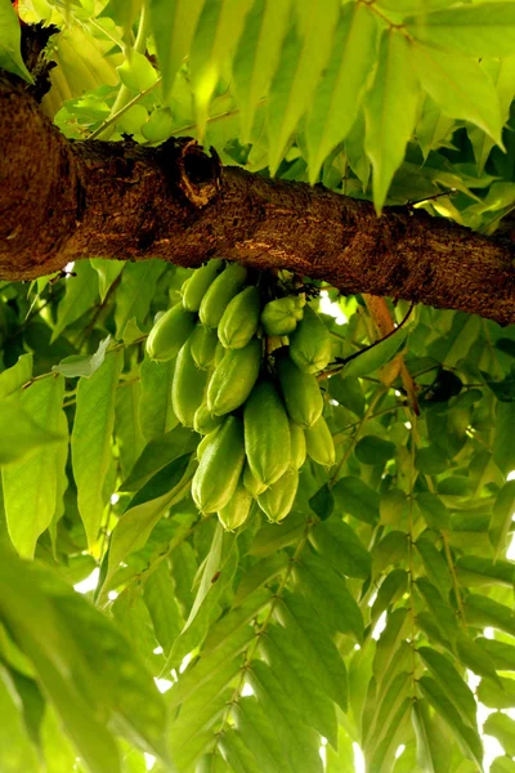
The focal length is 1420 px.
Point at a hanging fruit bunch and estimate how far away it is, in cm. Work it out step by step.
Pixel: (247, 388)
Edges: (229, 264), (271, 519)
Apparent size = sqrt((271 - 229)^2 + (519 - 264)^2) = 258 px
Actual size ≈ 15.3 cm
Depth = focal length * actual size / apparent size = 1420 * 15.3 / 258 = 84.2 cm
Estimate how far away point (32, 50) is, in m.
0.868
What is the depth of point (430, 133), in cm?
87.8
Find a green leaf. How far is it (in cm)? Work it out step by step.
Pixel: (94, 441)
Edges: (89, 544), (112, 353)
Apparent size = sqrt((112 - 89)^2 + (544 - 353)^2) = 192 px
Actual size ≈ 12.1 cm
Depth = focal length * actual size / apparent size = 1420 * 12.1 / 192 = 89.5 cm
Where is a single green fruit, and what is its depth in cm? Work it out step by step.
Pixel: (267, 433)
Edges: (263, 381), (269, 485)
Apparent size = sqrt((269 - 263)^2 + (485 - 381)^2) = 104 px
Actual size ≈ 5.9 cm
Depth = focal length * actual size / apparent size = 1420 * 5.9 / 104 = 80.6 cm
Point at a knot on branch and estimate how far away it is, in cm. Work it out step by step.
Pixel: (198, 173)
Edges: (191, 139), (205, 205)
Apparent size = sqrt((205 - 191)^2 + (205 - 139)^2) = 67 px
Actual size ≈ 3.6 cm
Depth = focal length * actual size / apparent size = 1420 * 3.6 / 67 = 76.3 cm
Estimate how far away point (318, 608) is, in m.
0.958
